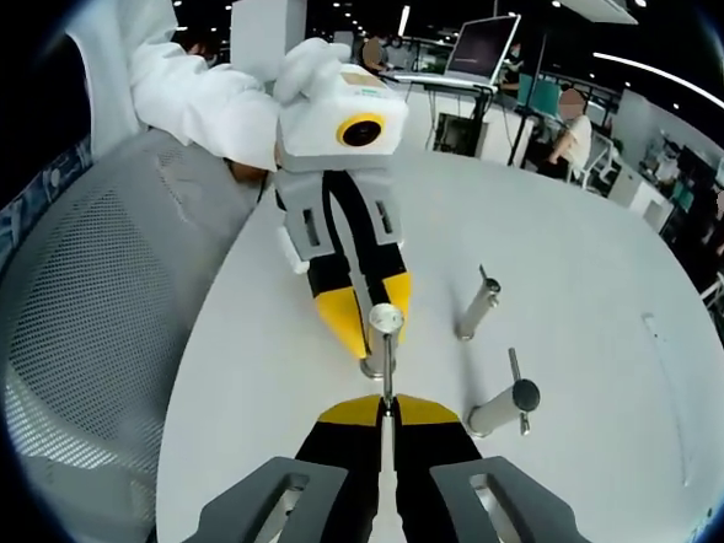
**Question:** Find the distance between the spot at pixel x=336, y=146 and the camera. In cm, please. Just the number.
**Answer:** 14.0

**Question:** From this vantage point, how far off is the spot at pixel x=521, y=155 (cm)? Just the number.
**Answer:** 167.1

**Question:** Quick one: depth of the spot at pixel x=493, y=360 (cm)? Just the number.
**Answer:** 18.6

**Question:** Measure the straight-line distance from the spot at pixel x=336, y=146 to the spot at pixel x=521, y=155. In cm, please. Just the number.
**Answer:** 218.5

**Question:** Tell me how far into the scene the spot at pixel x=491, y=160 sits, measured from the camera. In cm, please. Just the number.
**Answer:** 174.7

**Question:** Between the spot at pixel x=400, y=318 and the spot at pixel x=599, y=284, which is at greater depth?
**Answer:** spot at pixel x=599, y=284

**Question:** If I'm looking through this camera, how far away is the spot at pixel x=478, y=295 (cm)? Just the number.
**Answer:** 17.1

